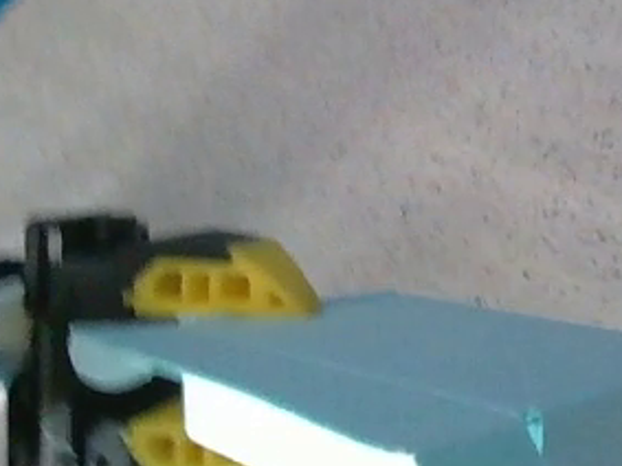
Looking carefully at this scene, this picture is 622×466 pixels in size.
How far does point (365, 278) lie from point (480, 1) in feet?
0.615

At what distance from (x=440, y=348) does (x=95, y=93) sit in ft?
1.479

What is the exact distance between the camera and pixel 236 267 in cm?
31.7

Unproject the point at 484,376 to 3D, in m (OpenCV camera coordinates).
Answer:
(0.047, 0.039, 0.230)

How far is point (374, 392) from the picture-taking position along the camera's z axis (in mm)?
218

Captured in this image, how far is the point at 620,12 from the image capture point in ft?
1.493

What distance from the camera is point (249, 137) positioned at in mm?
550

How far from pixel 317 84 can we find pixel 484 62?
0.110 metres

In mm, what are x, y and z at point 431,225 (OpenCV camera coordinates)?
(64, -4, 451)

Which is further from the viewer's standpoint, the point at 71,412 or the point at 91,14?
the point at 91,14

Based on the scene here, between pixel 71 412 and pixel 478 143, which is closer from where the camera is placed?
pixel 71 412

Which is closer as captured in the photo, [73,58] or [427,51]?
[427,51]

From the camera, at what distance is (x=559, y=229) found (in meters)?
0.412

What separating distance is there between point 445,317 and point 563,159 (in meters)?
0.162

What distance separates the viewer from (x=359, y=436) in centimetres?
18.5

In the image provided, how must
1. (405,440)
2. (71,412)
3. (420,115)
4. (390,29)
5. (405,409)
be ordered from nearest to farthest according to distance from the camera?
(405,440) < (405,409) < (71,412) < (420,115) < (390,29)

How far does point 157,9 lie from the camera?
0.663 meters

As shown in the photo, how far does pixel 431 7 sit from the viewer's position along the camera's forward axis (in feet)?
1.726

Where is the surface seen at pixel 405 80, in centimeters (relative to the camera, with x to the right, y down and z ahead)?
(5.6, -9.1, 50.9)

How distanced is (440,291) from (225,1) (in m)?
0.305

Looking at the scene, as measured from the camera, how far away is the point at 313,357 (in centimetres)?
25.3

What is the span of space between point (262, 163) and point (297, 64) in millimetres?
74

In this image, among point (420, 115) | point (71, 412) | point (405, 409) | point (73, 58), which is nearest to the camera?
point (405, 409)
